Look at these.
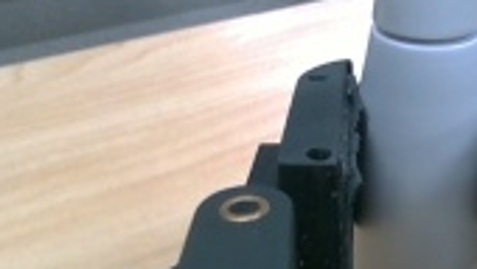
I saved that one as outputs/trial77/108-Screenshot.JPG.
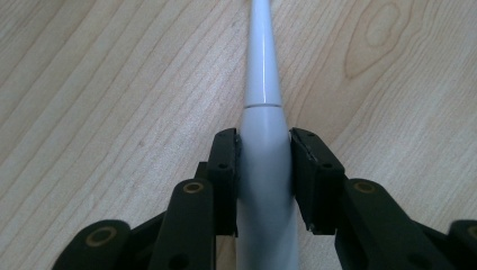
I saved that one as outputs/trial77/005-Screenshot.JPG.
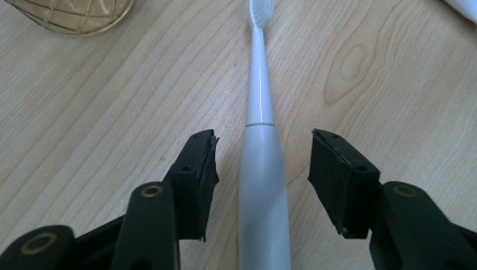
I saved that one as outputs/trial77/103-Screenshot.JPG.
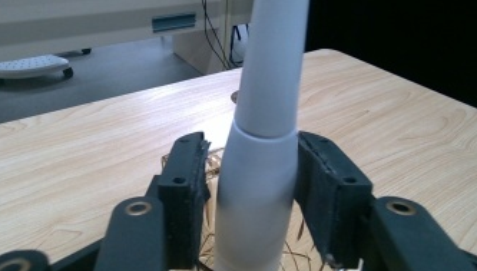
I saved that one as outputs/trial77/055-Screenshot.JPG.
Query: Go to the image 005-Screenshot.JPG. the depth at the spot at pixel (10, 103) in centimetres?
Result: 10.9
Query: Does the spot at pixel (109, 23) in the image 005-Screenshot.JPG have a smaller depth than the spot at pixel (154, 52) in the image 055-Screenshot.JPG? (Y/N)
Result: Y
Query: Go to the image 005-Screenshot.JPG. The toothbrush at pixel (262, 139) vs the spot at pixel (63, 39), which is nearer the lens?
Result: toothbrush at pixel (262, 139)
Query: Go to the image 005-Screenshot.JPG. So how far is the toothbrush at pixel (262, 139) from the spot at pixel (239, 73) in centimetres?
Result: 4.2
